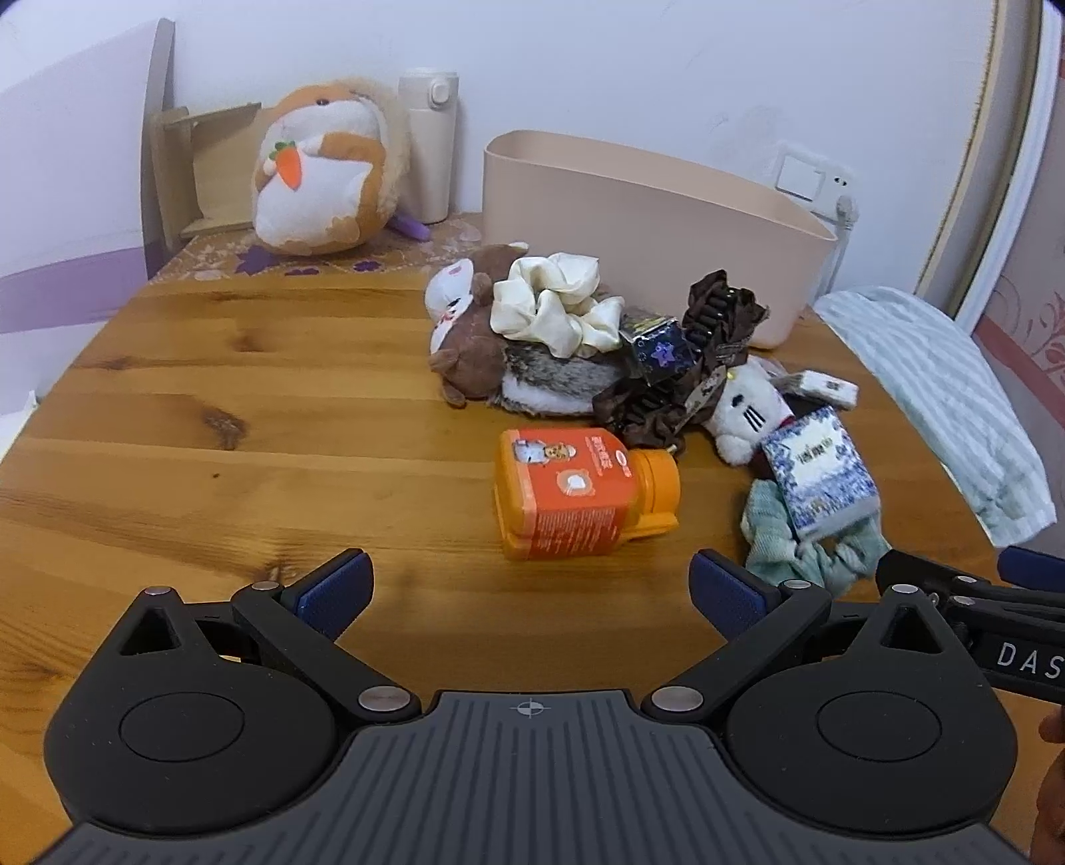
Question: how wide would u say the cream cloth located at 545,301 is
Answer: 7.1 centimeters

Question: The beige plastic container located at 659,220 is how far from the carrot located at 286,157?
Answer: 32.1 centimeters

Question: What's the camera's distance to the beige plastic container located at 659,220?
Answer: 32.7 centimeters

